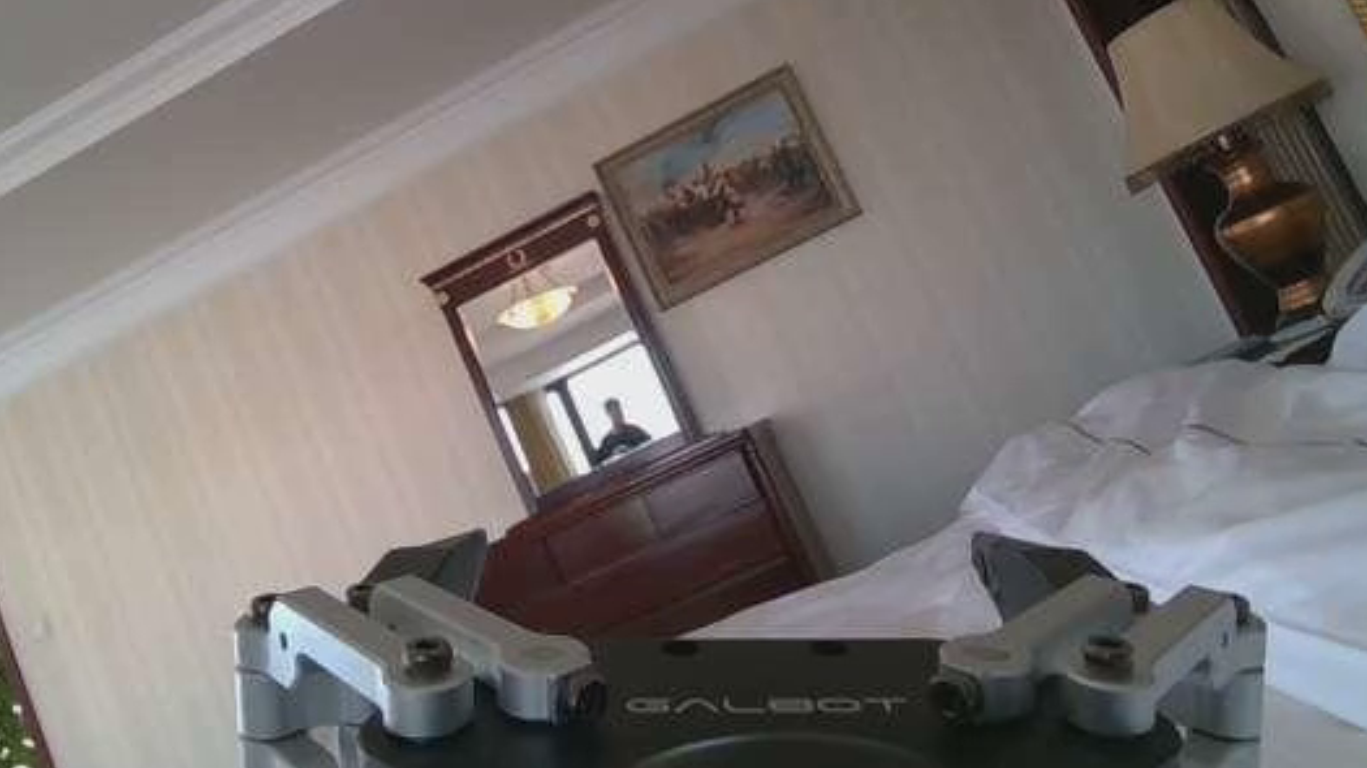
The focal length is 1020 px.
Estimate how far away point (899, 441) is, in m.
3.529
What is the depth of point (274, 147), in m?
3.638
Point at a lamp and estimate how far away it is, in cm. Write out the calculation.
Pixel: (1199, 76)
Opposite edges: (1116, 39), (1321, 215)
Span in the image = sqrt((1321 - 1116)**2 + (215 - 39)**2) = 270 px
Real span ~ 56.1 cm
Distance from the camera = focal length * real span / span in the image = 1020 * 56.1 / 270 = 211.9 cm
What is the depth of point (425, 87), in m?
3.733
